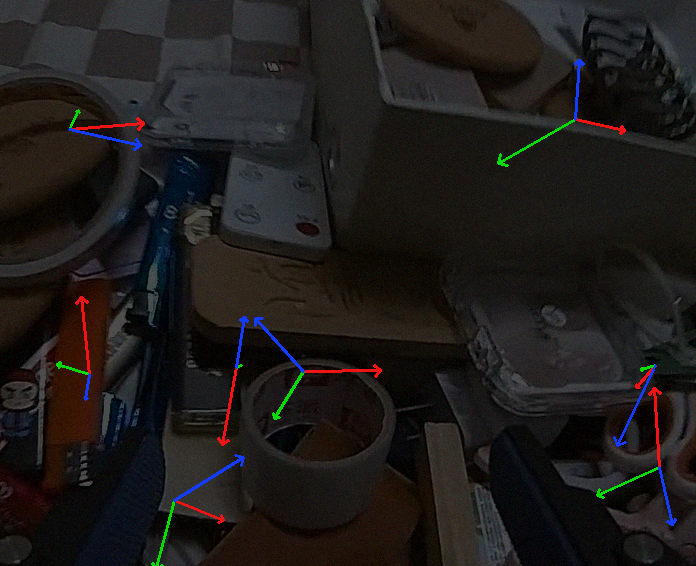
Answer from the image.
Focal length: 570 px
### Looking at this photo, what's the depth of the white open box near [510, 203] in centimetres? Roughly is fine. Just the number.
19

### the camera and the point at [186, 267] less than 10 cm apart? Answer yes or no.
no

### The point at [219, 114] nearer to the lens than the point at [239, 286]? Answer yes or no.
no

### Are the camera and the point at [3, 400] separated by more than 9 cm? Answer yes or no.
yes

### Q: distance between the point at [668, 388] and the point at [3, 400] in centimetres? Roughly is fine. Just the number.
26

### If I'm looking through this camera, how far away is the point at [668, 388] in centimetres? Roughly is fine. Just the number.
20

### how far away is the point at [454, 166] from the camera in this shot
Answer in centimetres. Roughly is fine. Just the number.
17

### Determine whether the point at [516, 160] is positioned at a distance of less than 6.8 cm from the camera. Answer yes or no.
no

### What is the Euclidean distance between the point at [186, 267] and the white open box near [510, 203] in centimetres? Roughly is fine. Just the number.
12

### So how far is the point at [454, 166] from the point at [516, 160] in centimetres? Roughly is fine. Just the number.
2

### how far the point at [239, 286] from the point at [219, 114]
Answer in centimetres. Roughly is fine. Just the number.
10

